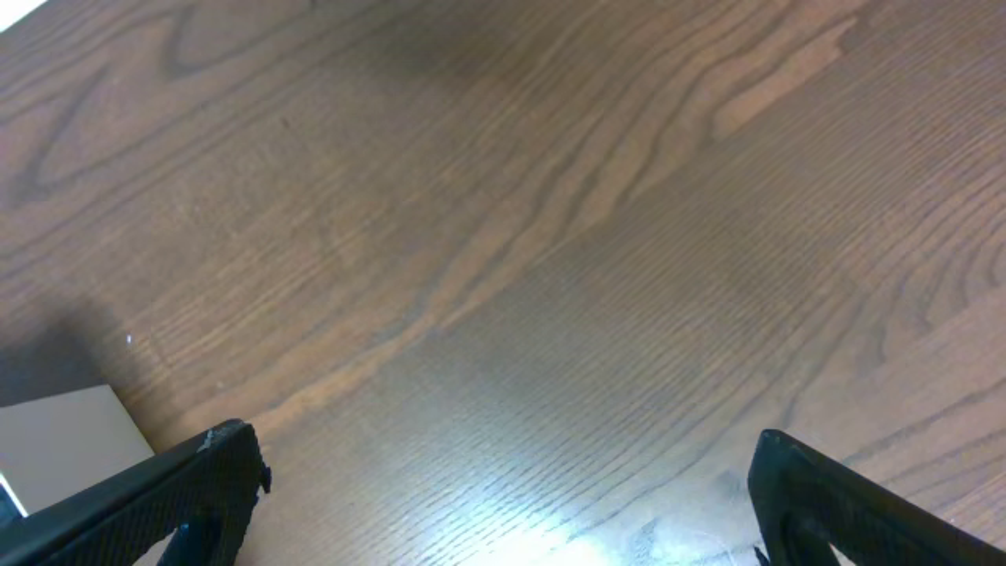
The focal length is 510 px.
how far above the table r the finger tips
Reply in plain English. The fingertips are 245mm off the table.
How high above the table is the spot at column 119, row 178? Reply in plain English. Measured up from the table, the spot at column 119, row 178 is at 0mm.
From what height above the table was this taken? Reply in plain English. The camera is 341mm above the table.
